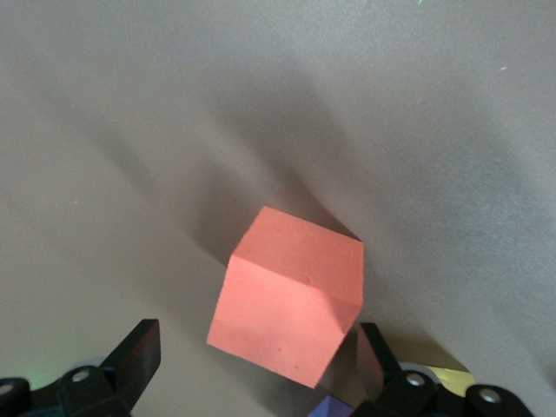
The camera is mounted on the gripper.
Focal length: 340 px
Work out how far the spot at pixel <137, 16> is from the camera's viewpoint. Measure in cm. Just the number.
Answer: 17.3
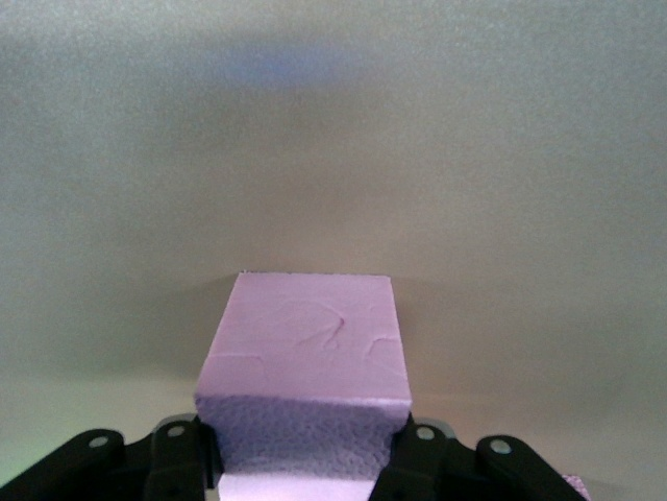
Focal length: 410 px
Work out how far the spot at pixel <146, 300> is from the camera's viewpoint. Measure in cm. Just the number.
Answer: 16.9
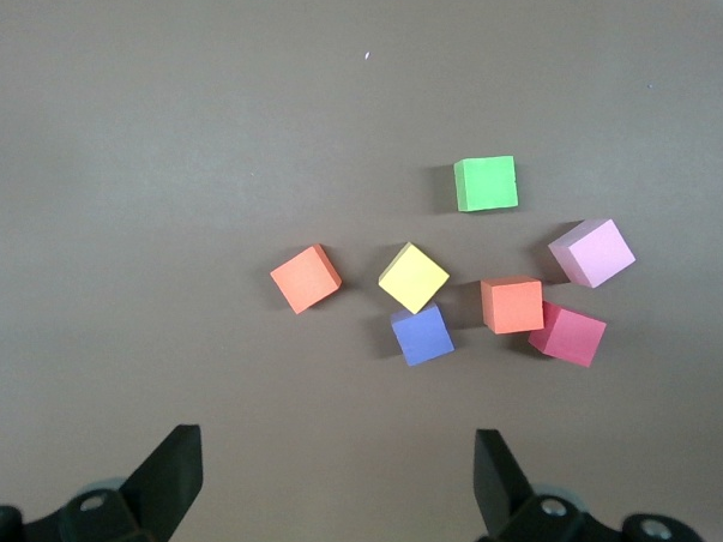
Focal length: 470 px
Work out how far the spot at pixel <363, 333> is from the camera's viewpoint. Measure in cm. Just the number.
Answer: 62.6
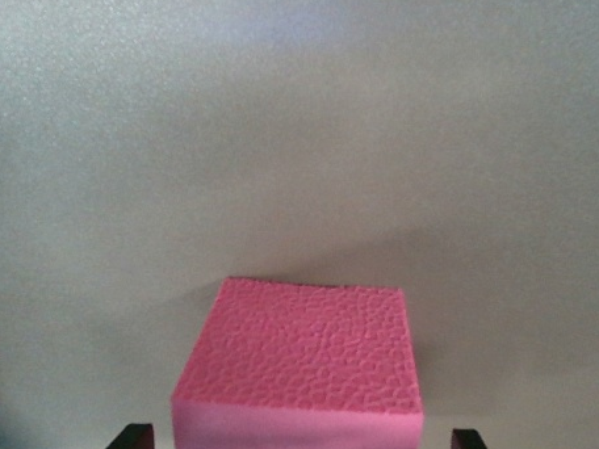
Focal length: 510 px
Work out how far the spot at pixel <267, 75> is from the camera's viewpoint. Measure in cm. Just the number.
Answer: 14.5
